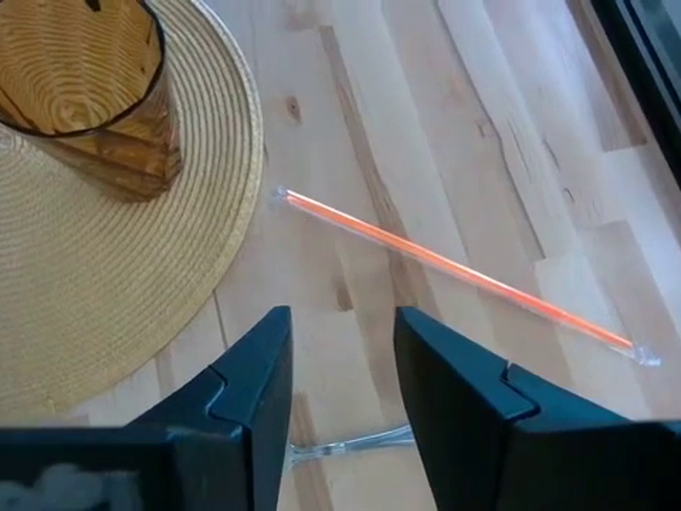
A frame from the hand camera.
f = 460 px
How much space is there between your fingertips and the fork seen at (349, 447)?
Answer: 20.1 cm
